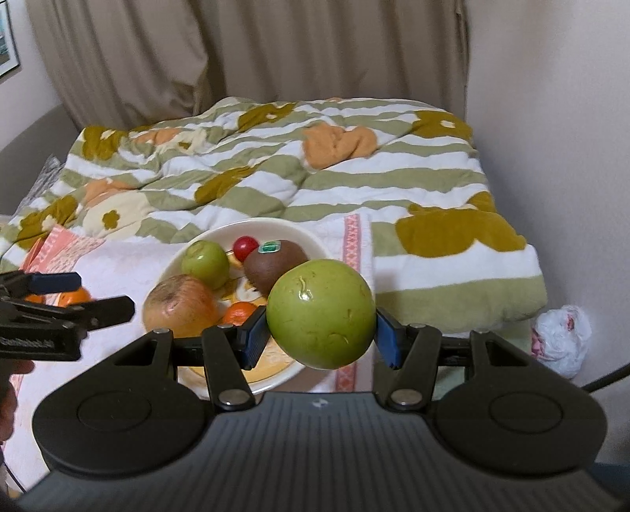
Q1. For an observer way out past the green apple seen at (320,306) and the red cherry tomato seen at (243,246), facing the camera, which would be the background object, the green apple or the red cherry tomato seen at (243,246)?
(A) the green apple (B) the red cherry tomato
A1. (A) the green apple

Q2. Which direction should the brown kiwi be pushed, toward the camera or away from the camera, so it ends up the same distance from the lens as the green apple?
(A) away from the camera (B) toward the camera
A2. (B) toward the camera

